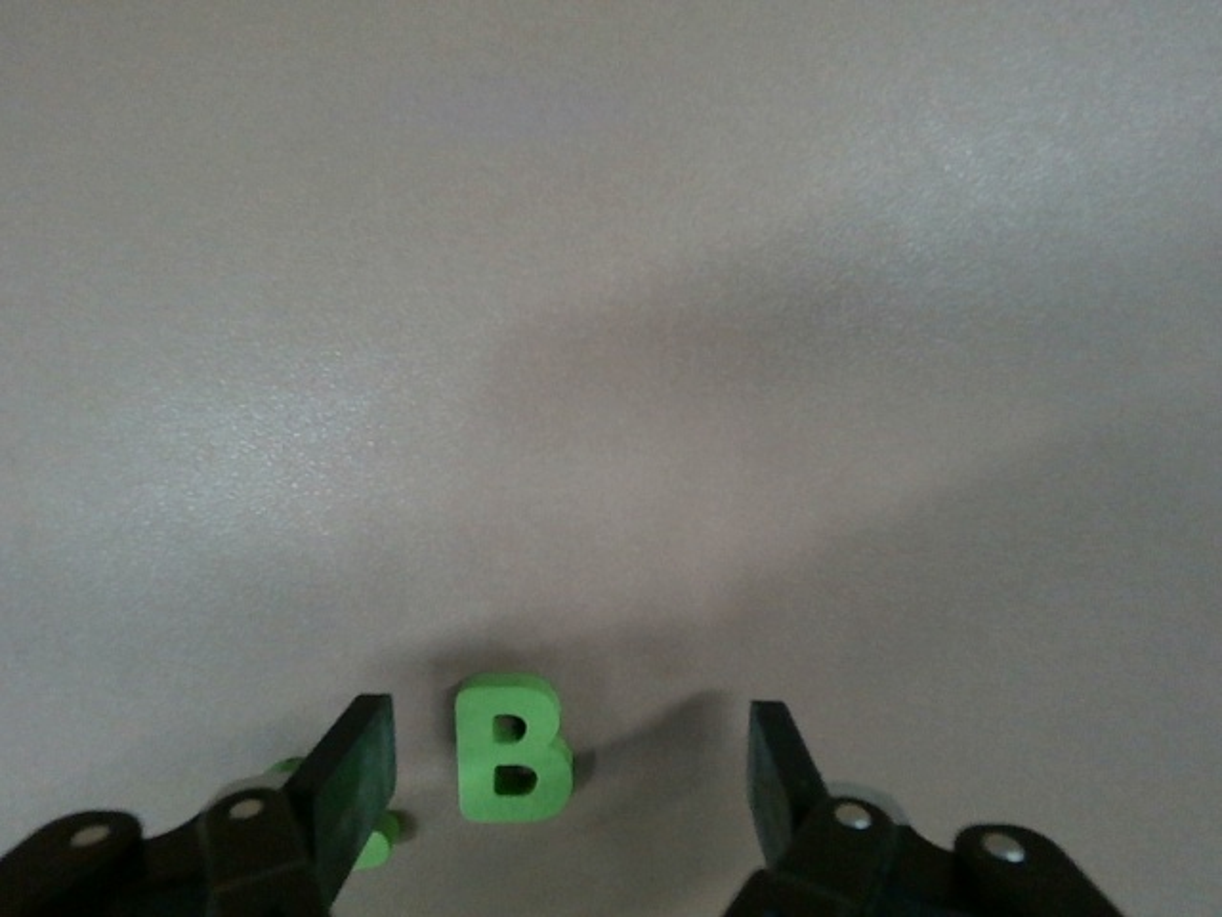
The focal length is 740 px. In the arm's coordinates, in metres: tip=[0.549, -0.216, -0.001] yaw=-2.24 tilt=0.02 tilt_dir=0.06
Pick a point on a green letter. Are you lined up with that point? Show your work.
Green letter: at (516, 759)
Where the gripper would land: (570, 746)
Gap right in the image ≈ -0.011 m
Gap up in the image ≈ 0.000 m
Image right, in the arm's axes = (cos(yaw), sin(yaw)) = (cos(-2.24), sin(-2.24)) = (-0.620, -0.784)
Image up, in the arm's axes = (-sin(yaw), cos(yaw)) = (0.784, -0.620)
Move = gap right × image right + gap up × image up = -0.011 × (-0.620, -0.784) + 0.000 × (0.784, -0.620) = (0.007, 0.009) m
Target = tip + move = (0.549, -0.216) + (0.007, 0.009) = (0.556, -0.207) m
Length of the move = √(0.007² + 0.009²) = 0.011 m
Lined up (within 0.02 m)? 0.011 < 0.02, so yes
